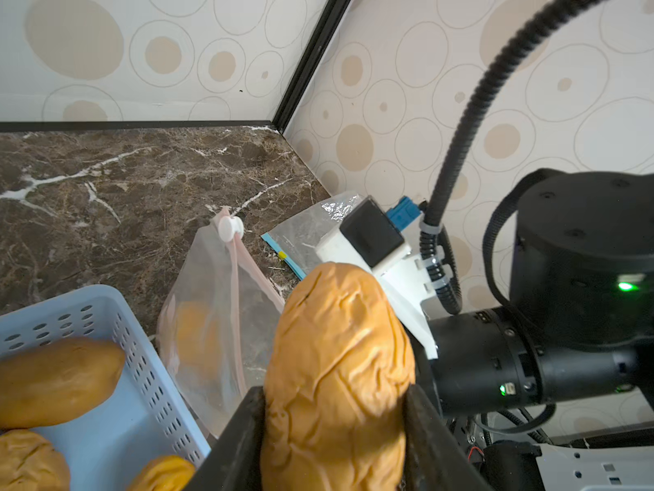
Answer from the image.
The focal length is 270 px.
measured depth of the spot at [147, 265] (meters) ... 0.358
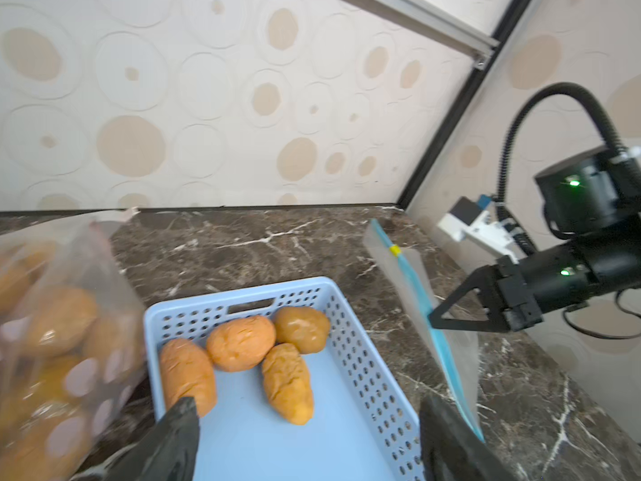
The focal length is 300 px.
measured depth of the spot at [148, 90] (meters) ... 0.466
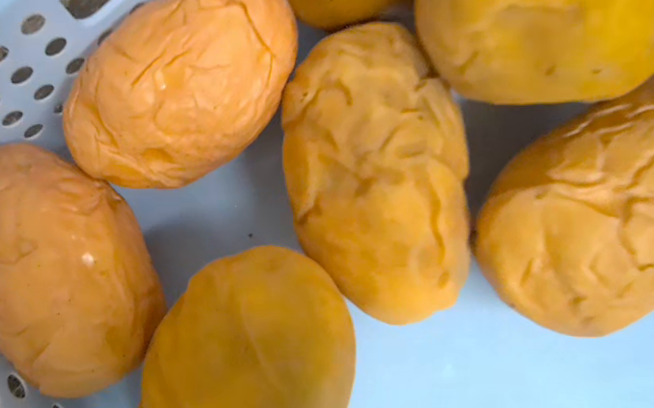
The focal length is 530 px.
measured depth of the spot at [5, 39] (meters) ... 0.142
